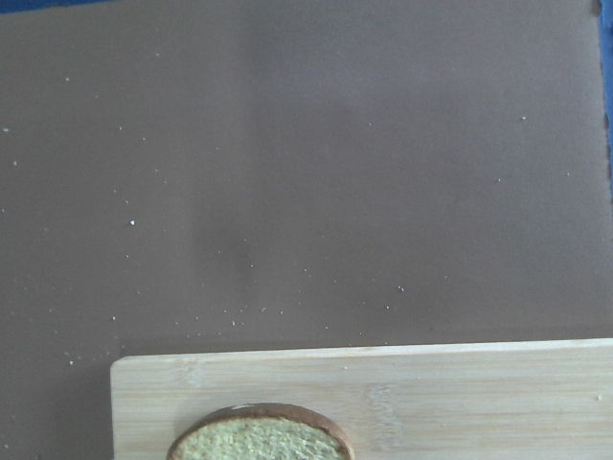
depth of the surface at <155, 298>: 28.4 centimeters
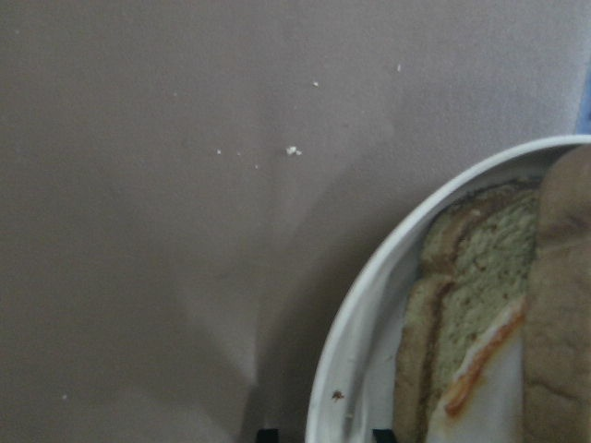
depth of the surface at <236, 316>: 15.2 centimeters
